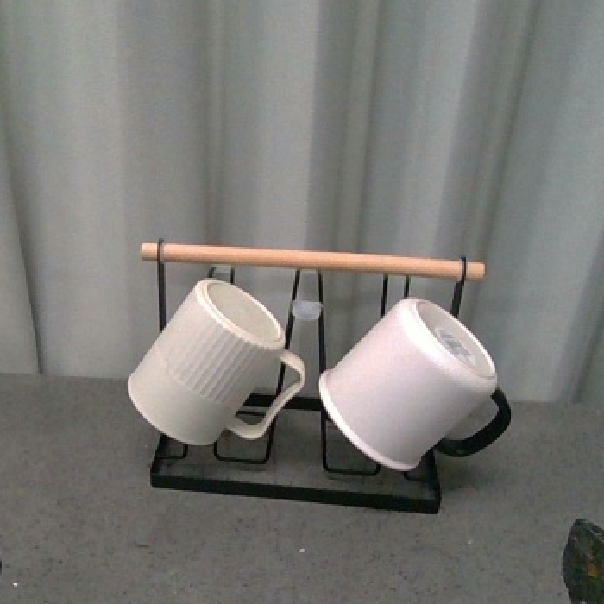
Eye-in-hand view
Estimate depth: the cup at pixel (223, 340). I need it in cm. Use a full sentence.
Measured from the camera, the cup at pixel (223, 340) is 45.7 cm away.
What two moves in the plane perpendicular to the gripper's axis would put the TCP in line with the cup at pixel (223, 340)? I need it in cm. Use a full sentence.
The in-plane displacement from the gripper axis to the cup at pixel (223, 340) amounts to 0.1 cm left and 13.5 cm down.
